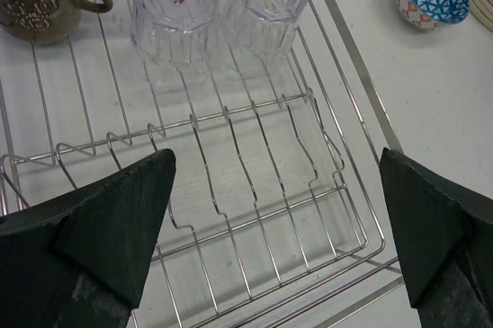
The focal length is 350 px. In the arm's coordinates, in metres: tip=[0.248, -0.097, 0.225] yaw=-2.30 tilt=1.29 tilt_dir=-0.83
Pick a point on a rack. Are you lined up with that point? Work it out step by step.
Rack: at (273, 226)
Going straight down, the gripper lands at: (206, 229)
Error right in the picture: about 0.065 m
Error up in the picture: about 0.006 m
Picture right, in the arm's axes = (cos(yaw), sin(yaw)) = (cos(-2.30), sin(-2.30)) = (-0.666, -0.746)
Picture up, in the arm's axes = (-sin(yaw), cos(yaw)) = (0.746, -0.666)
Move = error right * picture right + error up * picture up = 0.065 * (-0.666, -0.746) + 0.006 * (0.746, -0.666) = (-0.039, -0.052) m
New position = tip + move = (0.248, -0.097) + (-0.039, -0.052) = (0.209, -0.149) m
Length of the move = sqrt((-0.039)^2 + (-0.052)^2) = 0.065 m
Lined up (within 0.02 m)? 0.065 >= 0.02, so no
